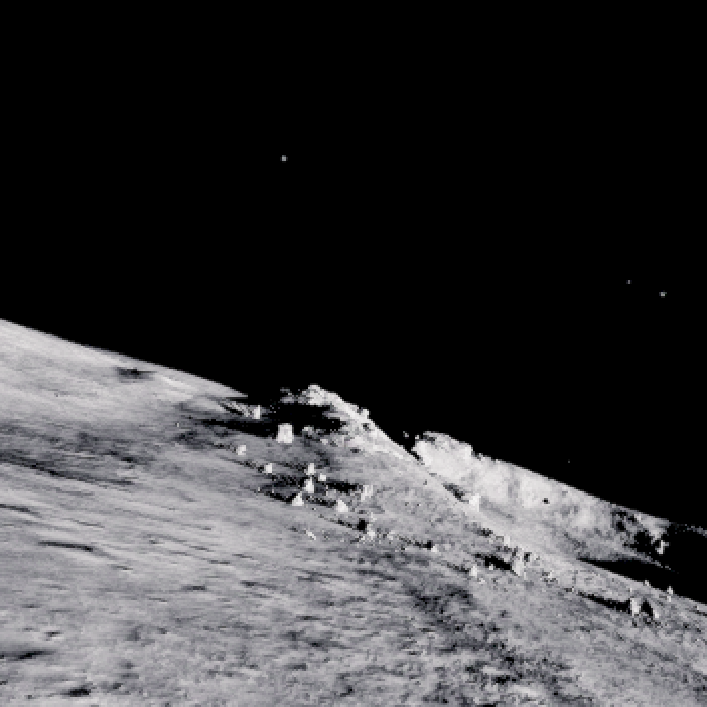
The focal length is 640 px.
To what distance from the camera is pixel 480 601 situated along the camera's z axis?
32.9 m

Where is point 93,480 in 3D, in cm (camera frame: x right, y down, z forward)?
(-1208, 630, 3278)

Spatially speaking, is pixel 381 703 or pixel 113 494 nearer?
pixel 381 703

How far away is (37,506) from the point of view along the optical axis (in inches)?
761

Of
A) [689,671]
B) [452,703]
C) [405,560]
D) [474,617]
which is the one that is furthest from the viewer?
[405,560]

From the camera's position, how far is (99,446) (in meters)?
53.2

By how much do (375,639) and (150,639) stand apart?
789 centimetres

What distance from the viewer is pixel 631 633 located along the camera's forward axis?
4079 cm

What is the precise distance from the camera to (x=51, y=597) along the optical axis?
37.5 ft

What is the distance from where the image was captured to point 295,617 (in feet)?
54.3

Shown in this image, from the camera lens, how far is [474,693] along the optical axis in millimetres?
14824

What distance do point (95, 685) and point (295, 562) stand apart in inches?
713

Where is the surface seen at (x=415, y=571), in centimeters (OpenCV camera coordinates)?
(387, 1294, 3698)

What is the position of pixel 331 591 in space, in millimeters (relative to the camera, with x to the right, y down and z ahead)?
(-613, 8321, 22164)

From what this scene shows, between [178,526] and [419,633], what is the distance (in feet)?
34.8

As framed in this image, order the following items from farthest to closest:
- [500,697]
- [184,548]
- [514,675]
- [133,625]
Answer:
[184,548] > [514,675] > [500,697] > [133,625]

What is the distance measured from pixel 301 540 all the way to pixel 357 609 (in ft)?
47.5

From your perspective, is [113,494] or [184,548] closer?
[184,548]

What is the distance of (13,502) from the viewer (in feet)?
61.2

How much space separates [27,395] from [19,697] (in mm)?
74410

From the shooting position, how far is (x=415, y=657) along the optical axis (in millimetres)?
16543

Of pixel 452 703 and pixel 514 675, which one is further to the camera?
pixel 514 675

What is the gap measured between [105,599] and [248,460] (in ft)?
214
